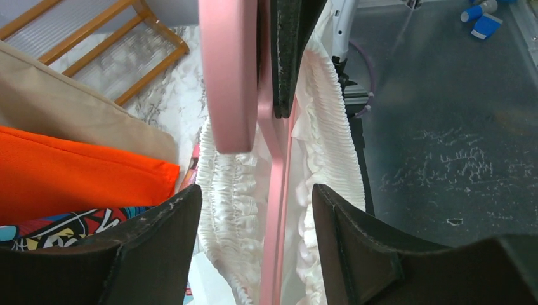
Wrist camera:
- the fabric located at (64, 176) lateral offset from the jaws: 23 cm left.
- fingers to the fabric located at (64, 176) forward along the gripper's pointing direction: 10 cm.
